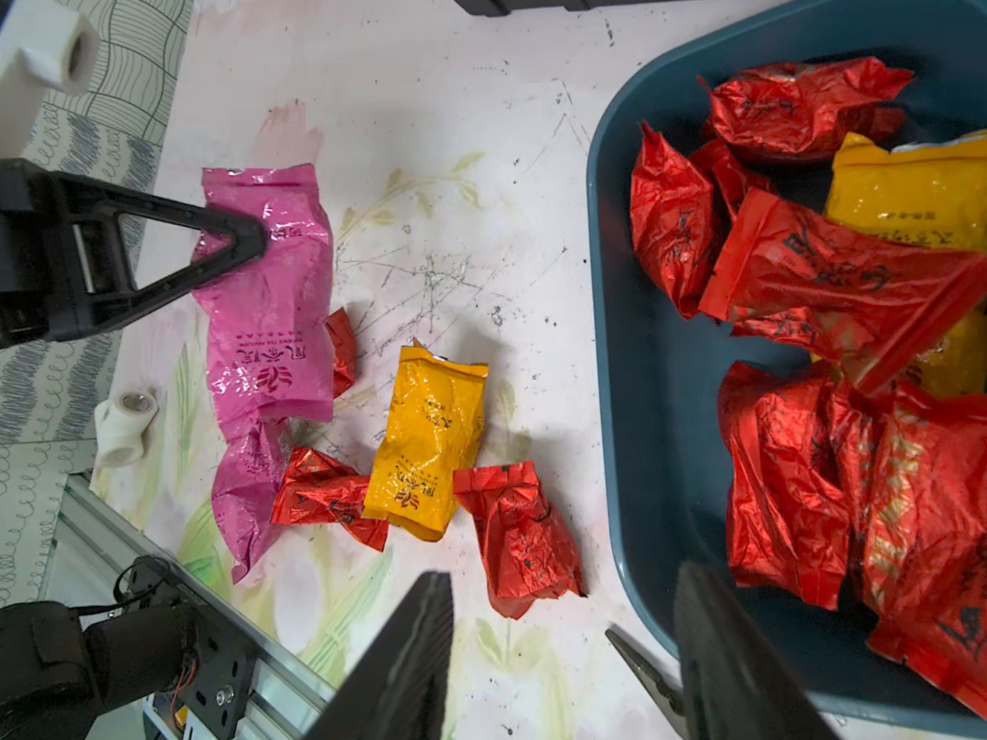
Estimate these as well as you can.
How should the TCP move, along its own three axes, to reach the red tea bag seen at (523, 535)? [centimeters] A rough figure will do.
2 cm left, 14 cm down, 13 cm forward.
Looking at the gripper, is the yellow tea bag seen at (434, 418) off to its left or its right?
Left.
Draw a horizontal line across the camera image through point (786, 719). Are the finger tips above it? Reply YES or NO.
YES.
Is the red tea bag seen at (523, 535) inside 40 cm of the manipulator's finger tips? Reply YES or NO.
YES.
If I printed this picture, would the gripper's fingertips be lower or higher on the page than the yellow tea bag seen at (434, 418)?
Lower.
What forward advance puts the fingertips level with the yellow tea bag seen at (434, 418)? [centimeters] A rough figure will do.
18 cm.
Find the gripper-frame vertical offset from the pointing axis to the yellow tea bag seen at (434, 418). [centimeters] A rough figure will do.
10 cm down.
